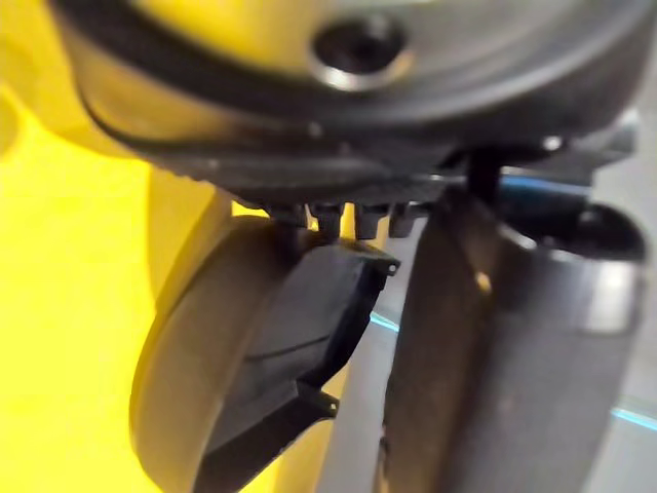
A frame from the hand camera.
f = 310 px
Query: How far apart, point to point, are the point at column 419, row 473 and the point at column 440, row 210? Use cm.
Result: ~5.3cm
Query: Report the point-to-point distance between the point at column 138, row 396 and the point at column 220, row 236. Use cm.
Result: ~7.0cm
Query: Okay, the point at column 190, row 433 versus the point at column 578, row 292: which one's closer to the camera?
Result: The point at column 578, row 292
Query: Which one is closer to the lens, the point at column 138, row 396 or the point at column 419, row 473, in this image?
Result: The point at column 419, row 473
